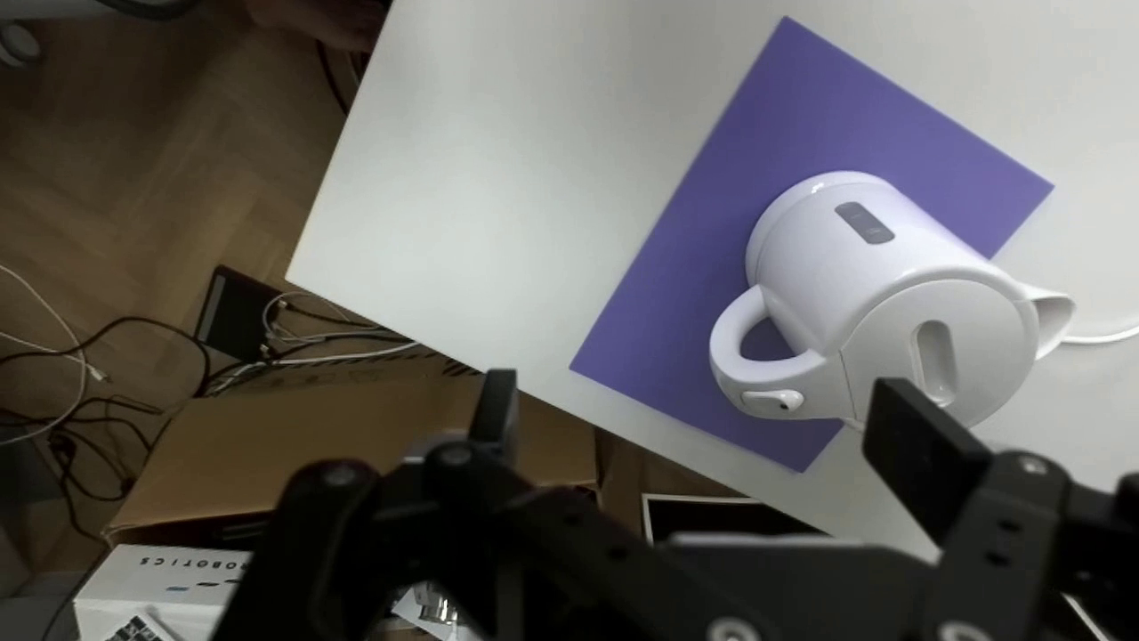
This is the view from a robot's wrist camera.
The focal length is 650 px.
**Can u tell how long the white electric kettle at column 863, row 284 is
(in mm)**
roughly 206 millimeters

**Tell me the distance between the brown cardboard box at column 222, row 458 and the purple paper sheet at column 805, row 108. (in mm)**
roughly 1020 millimeters

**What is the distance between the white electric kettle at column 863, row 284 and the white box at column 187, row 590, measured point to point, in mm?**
roughly 1014 millimeters

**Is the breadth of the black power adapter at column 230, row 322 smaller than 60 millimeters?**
no

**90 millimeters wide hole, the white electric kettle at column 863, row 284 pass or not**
no

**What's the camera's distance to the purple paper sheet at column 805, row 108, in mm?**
roughly 487 millimeters

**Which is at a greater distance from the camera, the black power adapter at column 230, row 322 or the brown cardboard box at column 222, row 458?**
the black power adapter

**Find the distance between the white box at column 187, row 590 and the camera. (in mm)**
roughly 950 millimeters

